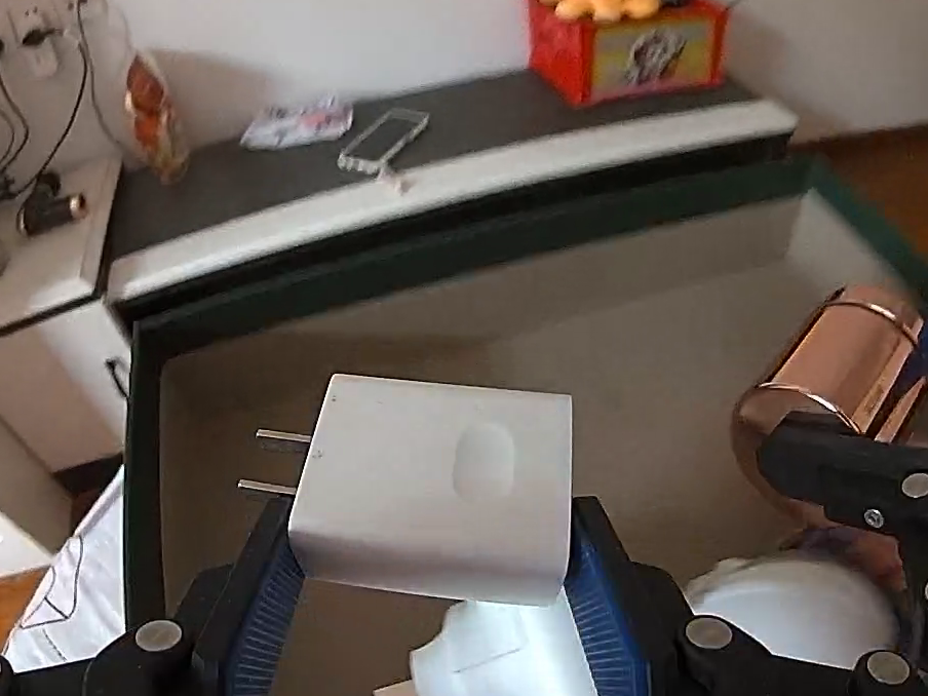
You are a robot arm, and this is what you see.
> Where in 3D space is the copper-coloured cylinder, relative to the camera? Use the camera axes x forward, y left, z up and give the answer in cm.
(13.3, -10.4, -0.4)
